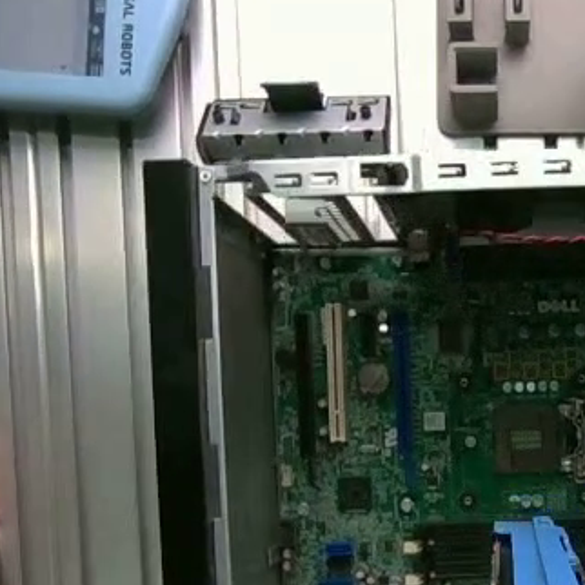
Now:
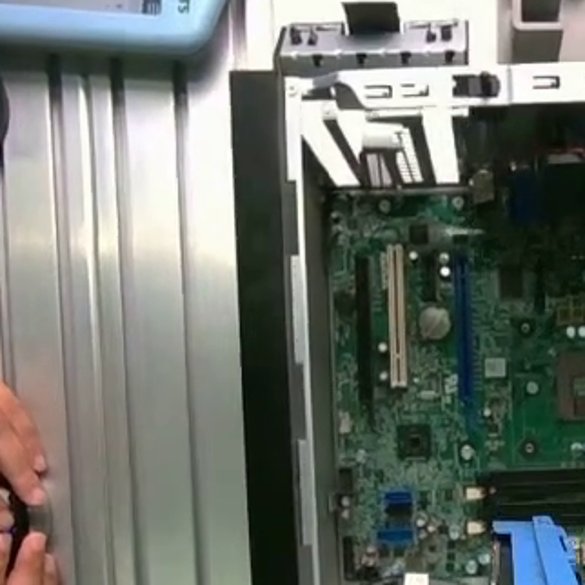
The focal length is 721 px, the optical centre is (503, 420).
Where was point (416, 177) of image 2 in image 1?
[353, 237]
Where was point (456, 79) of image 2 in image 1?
[365, 167]
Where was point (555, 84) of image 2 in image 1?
[460, 172]
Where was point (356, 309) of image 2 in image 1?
[297, 365]
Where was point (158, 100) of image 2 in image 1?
[106, 157]
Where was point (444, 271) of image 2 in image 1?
[382, 328]
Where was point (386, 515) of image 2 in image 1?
[327, 566]
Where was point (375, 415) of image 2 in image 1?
[316, 468]
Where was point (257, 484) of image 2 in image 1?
[171, 562]
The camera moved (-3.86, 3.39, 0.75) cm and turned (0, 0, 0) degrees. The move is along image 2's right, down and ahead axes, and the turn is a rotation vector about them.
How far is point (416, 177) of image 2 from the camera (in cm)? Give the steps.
Same point in image 1: (353, 237)
Lens distortion: small
With the camera's turn undone = (353, 237) rotated by (0, 0, 0) degrees = (353, 237)
Parallax in x = 353 - 416 = -63 px
Pixels from centre = 353 - 503 = -150 px
Depth = (focal length · move right - pixels from centre · move ahead) / parallax = (721 · (-3.86) - (-150) · 0.75) / (-63) = (-2783.06 - (-112.5)) / (-63) = -2670.56 / (-63) = 42.4 cm
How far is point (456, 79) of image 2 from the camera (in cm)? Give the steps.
Same point in image 1: (365, 167)
Lens distortion: small
With the camera's turn undone = (365, 167) rotated by (0, 0, 0) degrees = (365, 167)
Parallax in x = 365 - 456 = -91 px
Pixels from centre = 365 - 503 = -138 px
Depth = (focal length · move right - pixels from centre · move ahead) / parallax = (721 · (-3.86) - (-138) · 0.75) / (-91) = (-2783.06 - (-103.5)) / (-91) = -2679.56 / (-91) = 29.4 cm
